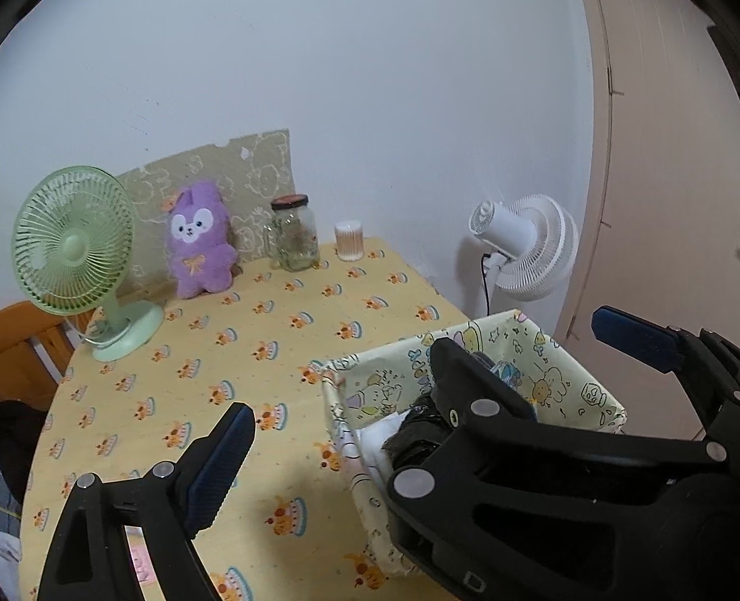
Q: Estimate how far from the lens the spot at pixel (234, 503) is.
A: 8.3in
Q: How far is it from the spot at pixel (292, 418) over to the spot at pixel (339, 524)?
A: 5.0in
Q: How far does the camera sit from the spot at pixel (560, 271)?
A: 24.1in
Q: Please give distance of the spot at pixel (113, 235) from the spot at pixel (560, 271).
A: 33.9in
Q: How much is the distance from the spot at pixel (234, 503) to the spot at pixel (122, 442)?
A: 7.3in
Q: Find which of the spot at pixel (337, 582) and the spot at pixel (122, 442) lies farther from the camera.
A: the spot at pixel (122, 442)
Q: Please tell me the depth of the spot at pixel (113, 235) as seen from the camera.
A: 12.7in
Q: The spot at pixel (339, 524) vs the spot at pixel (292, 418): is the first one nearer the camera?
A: yep
